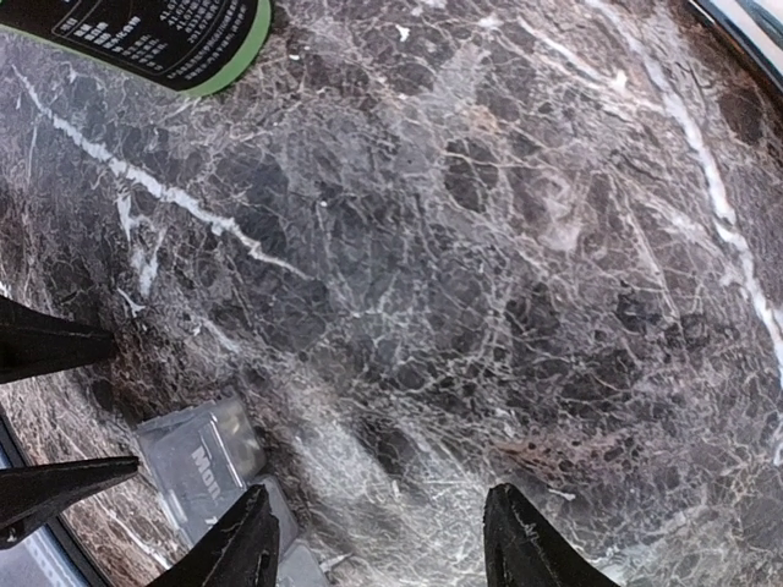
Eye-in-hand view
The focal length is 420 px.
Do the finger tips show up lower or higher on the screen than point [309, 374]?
lower

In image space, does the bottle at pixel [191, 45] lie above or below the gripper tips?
above

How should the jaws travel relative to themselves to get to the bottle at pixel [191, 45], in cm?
5.4 cm left, 10.9 cm up, 5.5 cm forward

